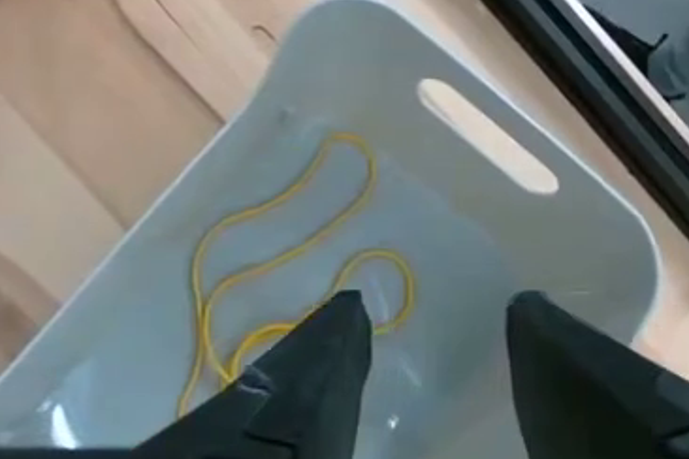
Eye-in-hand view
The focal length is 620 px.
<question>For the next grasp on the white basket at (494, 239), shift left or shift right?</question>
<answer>right</answer>
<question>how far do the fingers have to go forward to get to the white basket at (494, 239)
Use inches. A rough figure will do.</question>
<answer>~5 in</answer>
